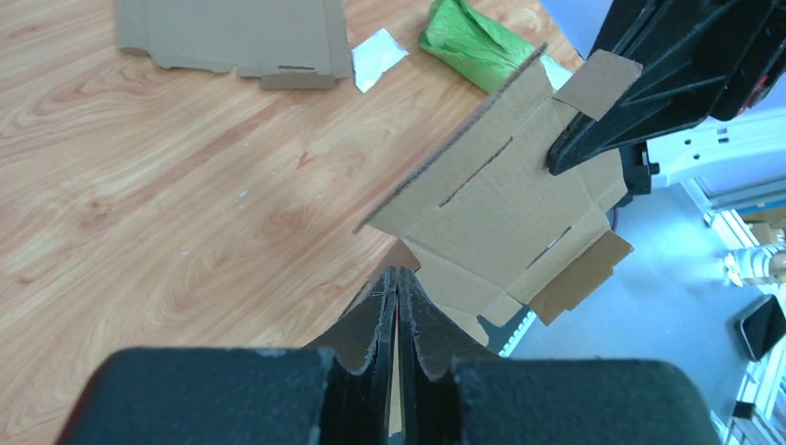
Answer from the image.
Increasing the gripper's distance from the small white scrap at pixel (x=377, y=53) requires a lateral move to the right.
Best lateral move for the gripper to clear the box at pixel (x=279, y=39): right.
